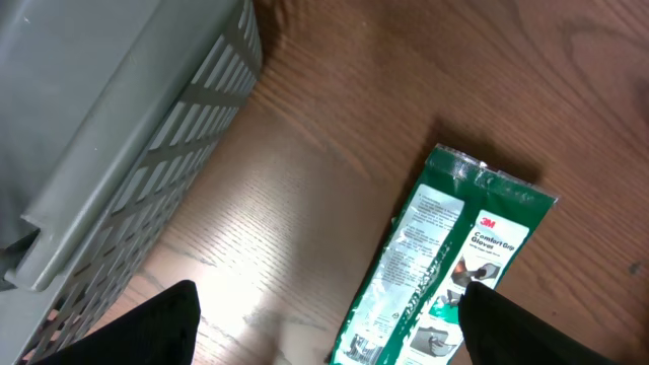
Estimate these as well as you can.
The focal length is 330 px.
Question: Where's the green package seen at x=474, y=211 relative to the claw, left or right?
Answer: Right!

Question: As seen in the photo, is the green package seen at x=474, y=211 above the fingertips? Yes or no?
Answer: Yes.

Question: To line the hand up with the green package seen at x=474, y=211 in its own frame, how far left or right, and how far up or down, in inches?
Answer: Move the gripper 6.0 in to the right and 4.1 in down.

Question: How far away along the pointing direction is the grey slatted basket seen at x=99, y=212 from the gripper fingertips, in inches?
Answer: About 2.2 in, forward only.

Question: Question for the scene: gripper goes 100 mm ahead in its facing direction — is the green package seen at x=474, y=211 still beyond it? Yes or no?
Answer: yes

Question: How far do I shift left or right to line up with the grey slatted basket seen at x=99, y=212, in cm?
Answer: From here, 10.2 cm to the left.

